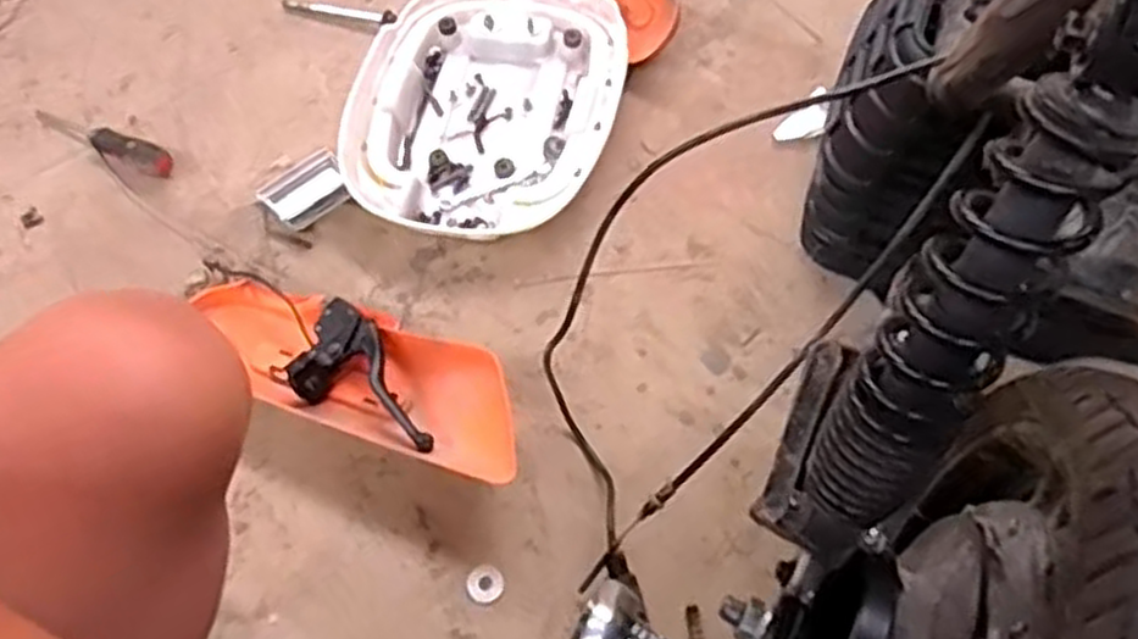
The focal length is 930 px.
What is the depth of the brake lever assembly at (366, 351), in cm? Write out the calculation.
Edges: (293, 357), (433, 450)
True size across the line of sight: about 14.3 cm
Apparent size = sqrt((433 - 293)^2 + (450 - 357)^2) = 168 px
Depth = focal length * true size / apparent size = 930 * 14.3 / 168 = 79.2 cm
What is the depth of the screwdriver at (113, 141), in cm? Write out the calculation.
Edges: (35, 115), (174, 160)
True size across the line of sight: about 15.4 cm
Apparent size = sqrt((174 - 35)^2 + (160 - 115)^2) = 146 px
Depth = focal length * true size / apparent size = 930 * 15.4 / 146 = 98.1 cm
